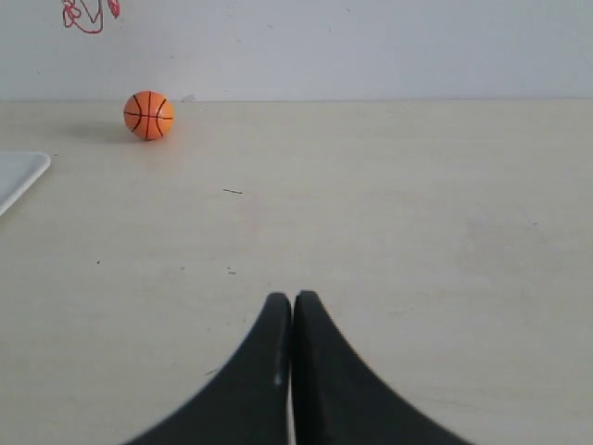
Question: Could you tell me how far apart point (135,317) and point (291,143) really are in cm? A rough figure will do.
Answer: 30cm

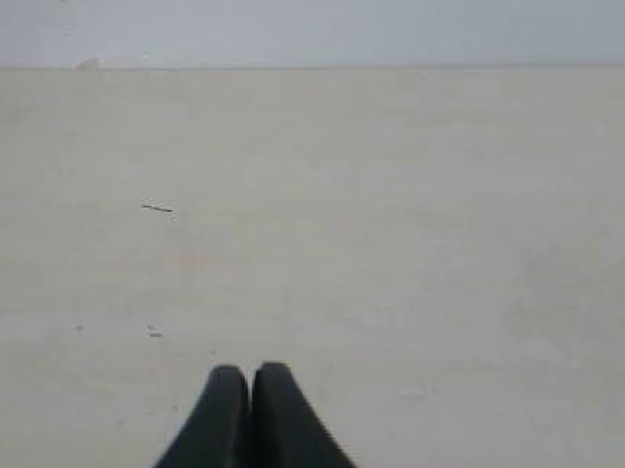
Question: Could you tell me how far apart point (16,395) and point (570,208) really are in cm? A rough figure will do.
Answer: 35cm

